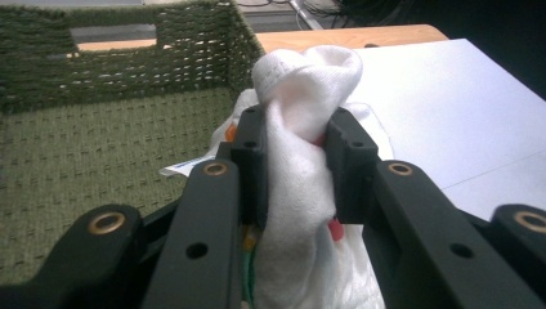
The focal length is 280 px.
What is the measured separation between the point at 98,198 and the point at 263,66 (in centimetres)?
23.1

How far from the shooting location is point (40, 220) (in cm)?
23.8

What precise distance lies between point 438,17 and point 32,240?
163.5cm

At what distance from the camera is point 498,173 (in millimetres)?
393

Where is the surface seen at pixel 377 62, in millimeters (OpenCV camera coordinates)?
(194, -167, 508)

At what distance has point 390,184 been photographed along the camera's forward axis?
7.3cm

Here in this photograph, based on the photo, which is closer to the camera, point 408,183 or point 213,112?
point 408,183

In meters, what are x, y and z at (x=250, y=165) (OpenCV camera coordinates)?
(-0.006, 0.003, 0.084)

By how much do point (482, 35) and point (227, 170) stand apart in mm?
1450

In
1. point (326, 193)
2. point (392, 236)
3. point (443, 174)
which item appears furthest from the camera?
point (443, 174)

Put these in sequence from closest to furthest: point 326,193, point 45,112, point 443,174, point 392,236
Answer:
point 392,236
point 326,193
point 45,112
point 443,174

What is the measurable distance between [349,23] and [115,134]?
202.3 centimetres

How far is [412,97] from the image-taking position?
1.515 feet

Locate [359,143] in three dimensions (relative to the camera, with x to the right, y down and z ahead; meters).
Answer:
(0.027, -0.003, 0.086)

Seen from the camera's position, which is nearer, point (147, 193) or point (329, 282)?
point (329, 282)

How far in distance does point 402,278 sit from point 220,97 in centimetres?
33.7

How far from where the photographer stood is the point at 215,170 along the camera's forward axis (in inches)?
3.15

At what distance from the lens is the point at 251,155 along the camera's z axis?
3.25 inches

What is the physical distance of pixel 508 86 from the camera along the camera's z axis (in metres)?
0.545

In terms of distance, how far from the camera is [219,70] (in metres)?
0.376

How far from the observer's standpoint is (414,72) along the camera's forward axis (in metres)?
0.510

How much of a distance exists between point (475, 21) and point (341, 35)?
0.950 meters

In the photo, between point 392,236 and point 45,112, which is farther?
point 45,112
